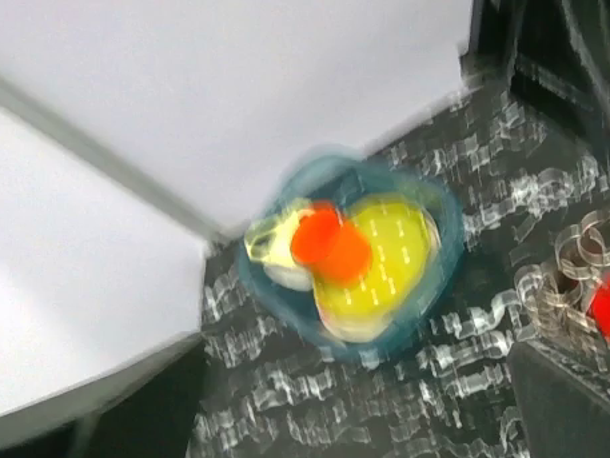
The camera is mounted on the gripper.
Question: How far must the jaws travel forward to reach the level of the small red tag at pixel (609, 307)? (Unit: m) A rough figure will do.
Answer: 0.08 m.

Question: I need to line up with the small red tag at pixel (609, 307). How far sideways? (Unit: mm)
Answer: Right: 124 mm.

